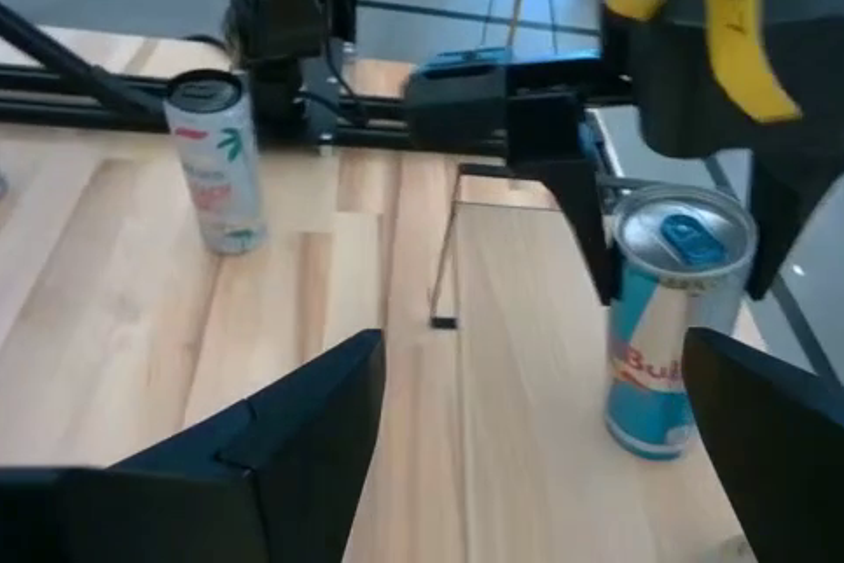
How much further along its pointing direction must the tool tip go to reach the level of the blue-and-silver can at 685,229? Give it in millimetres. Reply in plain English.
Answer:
In the gripper's forward direction, the gap from the tips to the blue-and-silver can at 685,229 measures 108 mm.
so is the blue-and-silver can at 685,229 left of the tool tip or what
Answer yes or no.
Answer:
no
